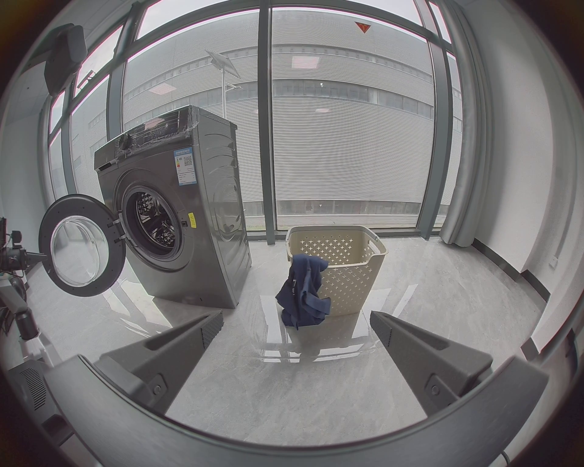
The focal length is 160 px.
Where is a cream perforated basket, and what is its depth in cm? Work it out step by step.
Location: (353, 252)
Opposite edges: (336, 225), (338, 315)
Span in the image = √((338 - 336)² + (315 - 225)²) = 90 px
Actual span ≈ 41.1 cm
Distance = focal length · actual span / span in the image = 160 · 41.1 / 90 = 73.1 cm
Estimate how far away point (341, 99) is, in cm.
90.7
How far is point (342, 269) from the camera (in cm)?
52.4
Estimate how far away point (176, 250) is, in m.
0.54
